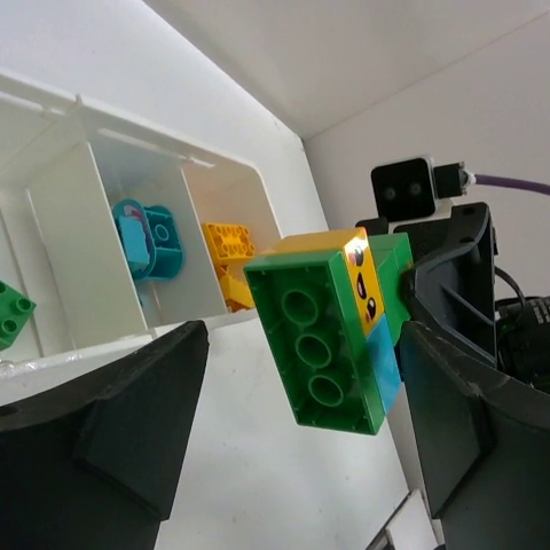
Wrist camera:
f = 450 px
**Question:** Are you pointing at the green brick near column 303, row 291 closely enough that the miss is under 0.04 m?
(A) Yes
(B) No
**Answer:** A

